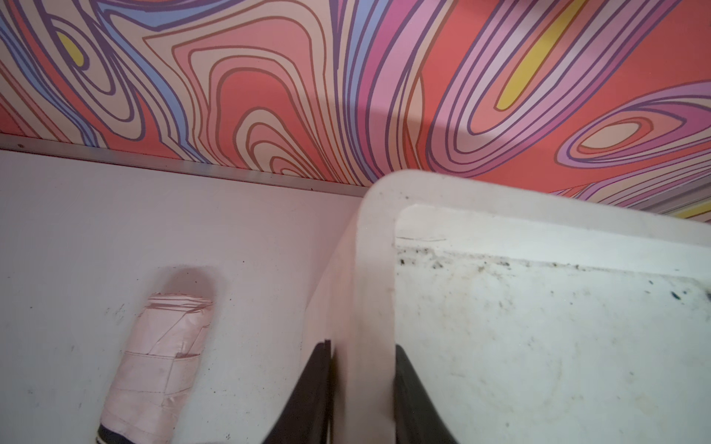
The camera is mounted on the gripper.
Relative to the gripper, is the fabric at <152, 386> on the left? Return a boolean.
True
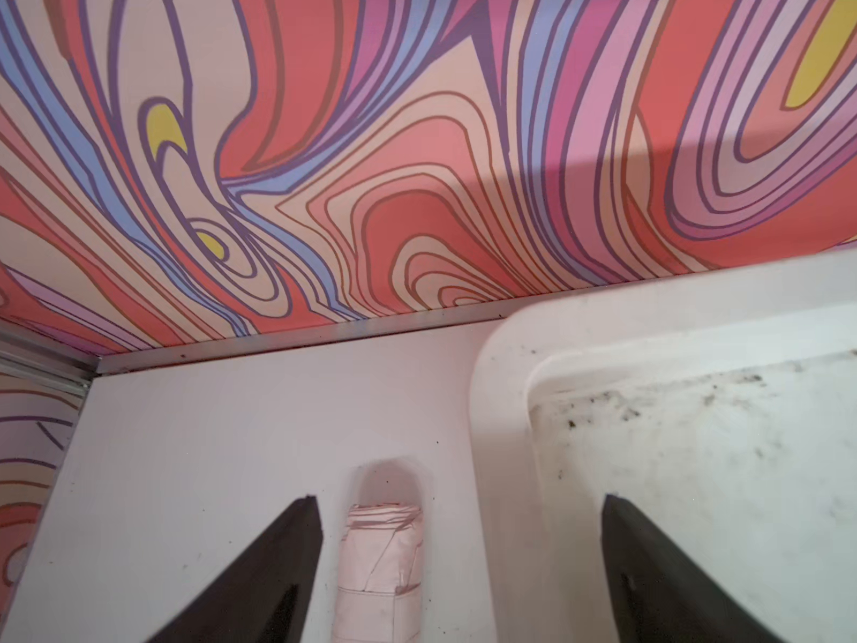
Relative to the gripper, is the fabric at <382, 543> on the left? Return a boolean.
True
